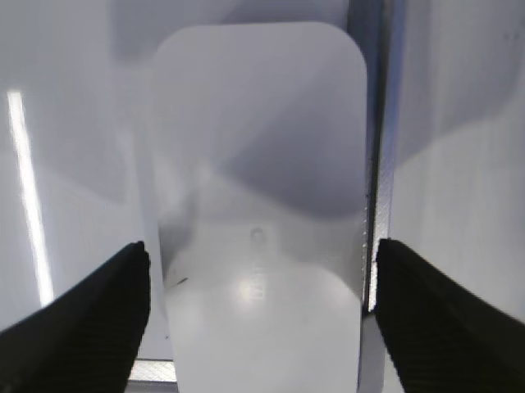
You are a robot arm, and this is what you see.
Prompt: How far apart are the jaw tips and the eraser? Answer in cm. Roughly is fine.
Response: 2

